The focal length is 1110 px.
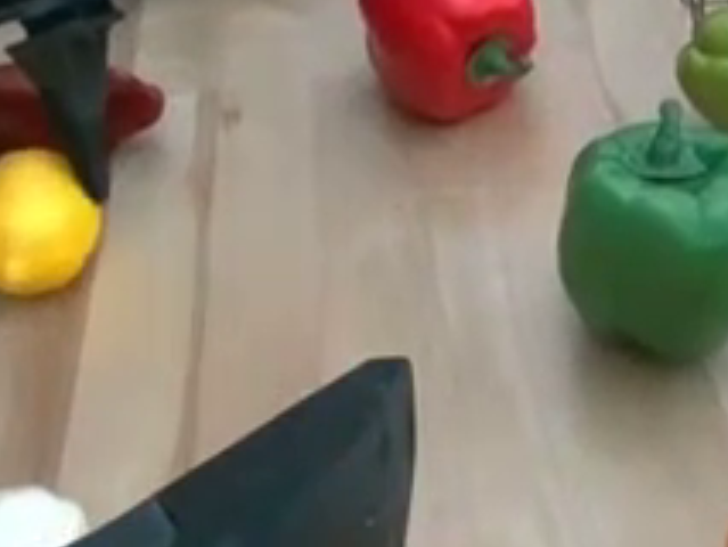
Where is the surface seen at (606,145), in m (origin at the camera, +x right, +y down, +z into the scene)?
(0.087, -0.046, 0.386)

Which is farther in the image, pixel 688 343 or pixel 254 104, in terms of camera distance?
pixel 254 104

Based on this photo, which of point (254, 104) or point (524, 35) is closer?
point (524, 35)

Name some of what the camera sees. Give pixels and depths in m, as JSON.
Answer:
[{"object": "red pepper", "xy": [449, 29], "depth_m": 0.491}, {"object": "green pepper", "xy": [664, 230], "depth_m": 0.351}]

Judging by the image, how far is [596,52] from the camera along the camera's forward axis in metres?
0.557

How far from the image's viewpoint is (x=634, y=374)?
40.2 centimetres

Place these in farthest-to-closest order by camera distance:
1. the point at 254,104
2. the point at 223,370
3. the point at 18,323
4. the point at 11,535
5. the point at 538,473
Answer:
the point at 254,104, the point at 18,323, the point at 223,370, the point at 538,473, the point at 11,535

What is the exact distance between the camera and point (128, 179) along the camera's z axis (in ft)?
1.765

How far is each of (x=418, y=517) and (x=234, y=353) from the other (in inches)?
4.30

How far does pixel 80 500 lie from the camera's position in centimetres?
40.8

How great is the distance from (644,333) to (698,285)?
32 mm

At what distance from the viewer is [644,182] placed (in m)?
0.363

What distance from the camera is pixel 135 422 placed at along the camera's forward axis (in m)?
0.429

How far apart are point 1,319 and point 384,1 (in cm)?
20.9

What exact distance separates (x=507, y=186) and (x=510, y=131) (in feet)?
0.133

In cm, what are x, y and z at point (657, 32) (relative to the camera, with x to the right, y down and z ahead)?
(15.4, -12.7, 56.2)

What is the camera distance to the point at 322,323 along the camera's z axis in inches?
17.72

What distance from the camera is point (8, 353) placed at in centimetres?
46.8
